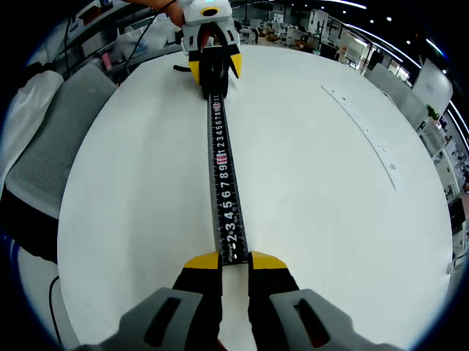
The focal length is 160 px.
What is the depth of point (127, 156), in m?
0.18
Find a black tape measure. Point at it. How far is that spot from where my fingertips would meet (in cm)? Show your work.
Where the fingertips would meet: pixel (242, 251), depth: about 12.5 cm
Black tape measure: pixel (229, 226), depth: about 12.2 cm
Forward = object depth - fingertip depth = 12.2 - 12.5 = -0.3 cm
Right of the fingertips: about -1.1 cm
Down from the fingertips: about -2.5 cm
Total distance = sqrt(forward^2 + right^2 + down^2) = sqrt((-0.3)^2 + (-1.1)^2 + (-2.5)^2) = 2.7 cm
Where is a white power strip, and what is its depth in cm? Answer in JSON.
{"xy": [346, 105], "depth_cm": 26.8}
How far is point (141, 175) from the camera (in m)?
0.16
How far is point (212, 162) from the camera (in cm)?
15.4
